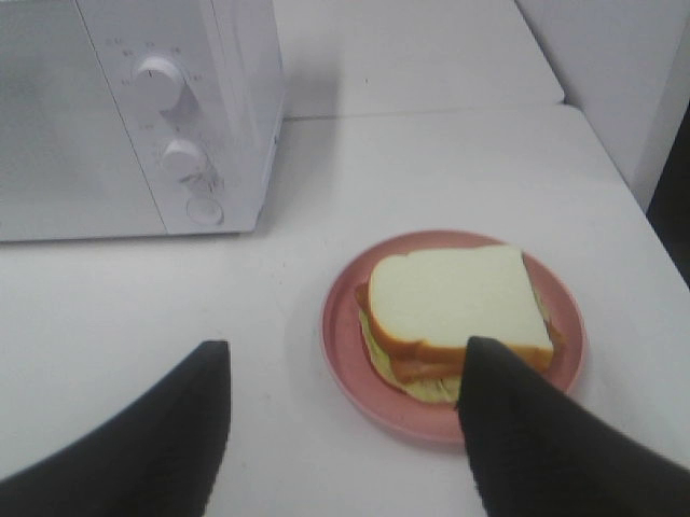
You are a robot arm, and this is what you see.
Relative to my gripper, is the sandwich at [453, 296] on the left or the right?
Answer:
right
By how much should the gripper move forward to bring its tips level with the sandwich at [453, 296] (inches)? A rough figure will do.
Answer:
approx. 11 in
